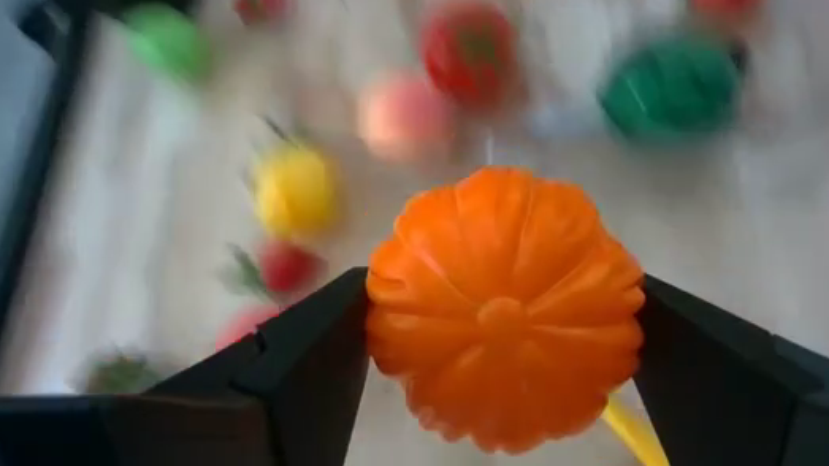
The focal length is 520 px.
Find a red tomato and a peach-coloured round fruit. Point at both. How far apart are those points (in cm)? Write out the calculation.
Red tomato: at (469, 56), depth ≈ 28.3 cm
Peach-coloured round fruit: at (406, 122), depth ≈ 27.6 cm
Gap across the image ≈ 5.1 cm
Depth gap = 28.3 − 27.6 = 0.7 cm
Straight-line distance = √(gap across the image² + depth gap²) = √(5.1² + 0.7²) = 5.1 cm
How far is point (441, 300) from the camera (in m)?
0.088
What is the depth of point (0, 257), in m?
0.387
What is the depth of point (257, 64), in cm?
40.4
